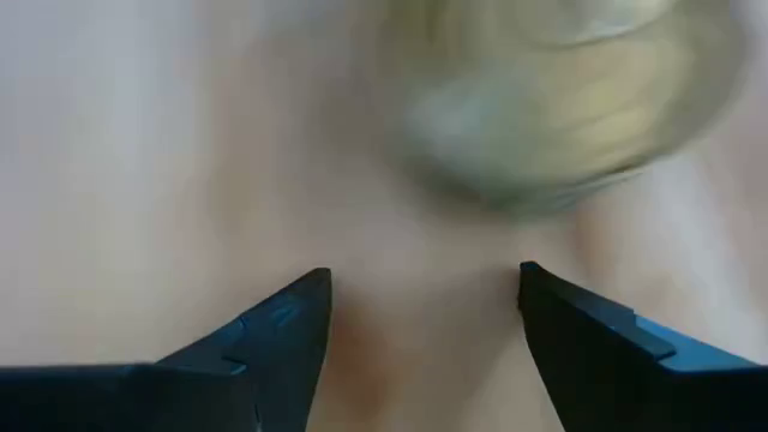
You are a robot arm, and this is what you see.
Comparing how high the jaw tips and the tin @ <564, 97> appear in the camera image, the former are lower.
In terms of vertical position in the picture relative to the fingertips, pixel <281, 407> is further down.
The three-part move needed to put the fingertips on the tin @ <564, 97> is 0.041 metres to the right, 0.048 metres up and 0.025 metres forward.
